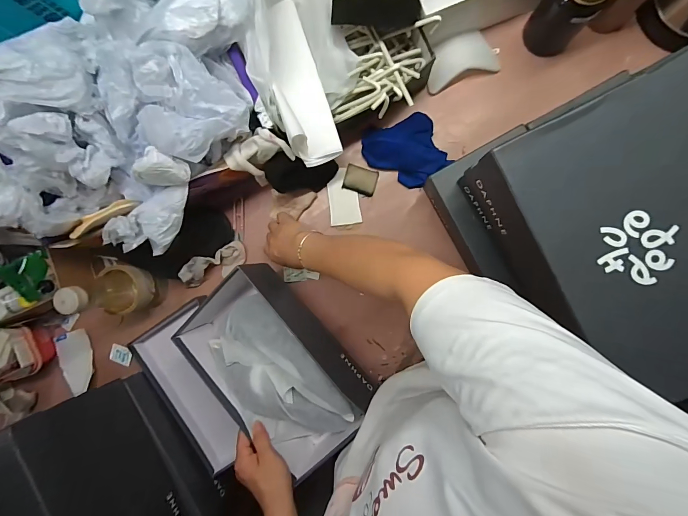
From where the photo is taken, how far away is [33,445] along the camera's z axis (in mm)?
412

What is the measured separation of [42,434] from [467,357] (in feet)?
1.706

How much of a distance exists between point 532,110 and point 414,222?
26.9 centimetres

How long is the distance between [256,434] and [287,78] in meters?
0.529

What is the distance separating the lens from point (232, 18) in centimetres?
43.6

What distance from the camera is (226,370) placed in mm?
534

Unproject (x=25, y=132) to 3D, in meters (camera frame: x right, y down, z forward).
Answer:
(-0.384, -0.151, 0.413)

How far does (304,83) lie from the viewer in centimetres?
51.6

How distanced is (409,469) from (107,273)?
0.588 m

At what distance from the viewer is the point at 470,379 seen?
0.231m

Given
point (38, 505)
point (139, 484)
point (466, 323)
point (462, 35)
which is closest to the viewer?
point (466, 323)

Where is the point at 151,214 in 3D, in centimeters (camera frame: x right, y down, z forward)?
(-28.3, -6.4, 50.3)

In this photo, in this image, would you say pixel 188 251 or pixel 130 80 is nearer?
pixel 130 80

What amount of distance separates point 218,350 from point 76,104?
1.269ft

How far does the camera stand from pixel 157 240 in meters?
0.504

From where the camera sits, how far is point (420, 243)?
0.634 m

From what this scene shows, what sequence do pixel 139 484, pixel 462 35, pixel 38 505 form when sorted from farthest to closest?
pixel 462 35 > pixel 139 484 > pixel 38 505

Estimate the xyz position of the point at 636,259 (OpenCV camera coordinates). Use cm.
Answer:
(28.0, 0.1, 32.9)

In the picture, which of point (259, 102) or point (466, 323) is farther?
point (259, 102)

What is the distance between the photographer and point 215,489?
0.639m

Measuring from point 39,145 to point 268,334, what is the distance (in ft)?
1.260

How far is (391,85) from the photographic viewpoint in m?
0.516

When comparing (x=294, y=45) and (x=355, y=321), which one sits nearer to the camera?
(x=294, y=45)
